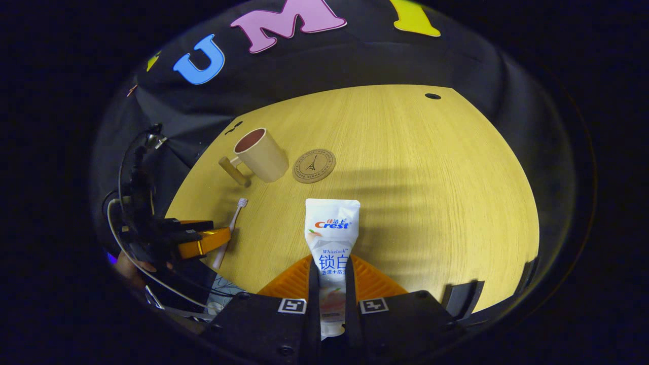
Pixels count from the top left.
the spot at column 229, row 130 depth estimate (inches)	25.6
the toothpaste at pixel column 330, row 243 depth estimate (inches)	5.1
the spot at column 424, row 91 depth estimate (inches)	14.6
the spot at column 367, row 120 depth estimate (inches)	14.2
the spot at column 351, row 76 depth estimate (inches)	18.4
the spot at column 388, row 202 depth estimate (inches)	8.7
